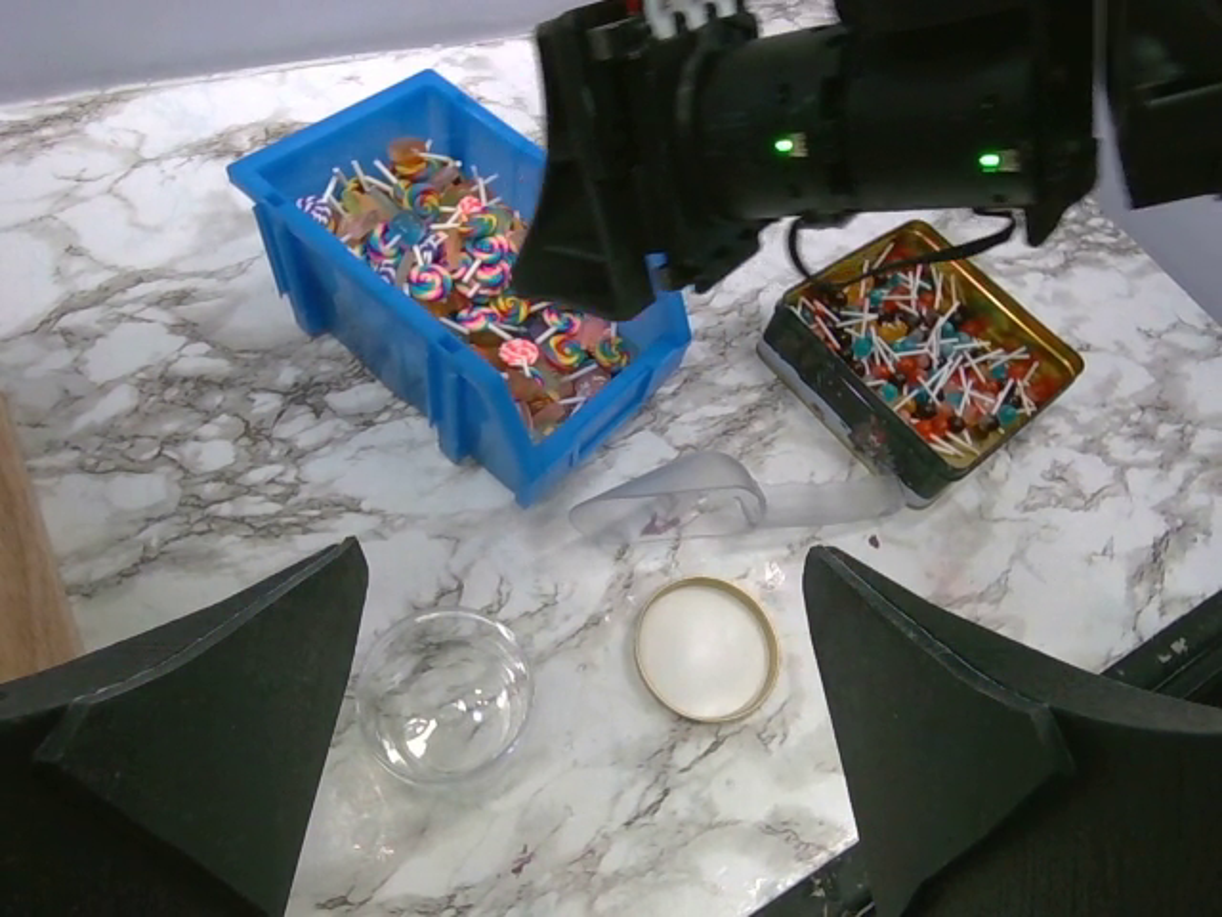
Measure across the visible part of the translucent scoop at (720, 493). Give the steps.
Real size ≈ 22.1 cm
Opposite edges: (578, 504), (894, 481)
Size in the image = √((894 - 578)² + (504 - 481)²) = 317 px
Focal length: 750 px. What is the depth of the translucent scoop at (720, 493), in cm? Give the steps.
Depth = focal length · real size / size in the image = 750 · 22.1 / 317 = 52.3 cm
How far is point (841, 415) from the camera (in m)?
0.519
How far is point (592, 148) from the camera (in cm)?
24.3
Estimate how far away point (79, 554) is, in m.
0.404
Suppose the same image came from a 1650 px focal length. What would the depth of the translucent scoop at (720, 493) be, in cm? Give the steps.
Depth = focal length · real size / size in the image = 1650 · 22.1 / 317 = 115.0 cm
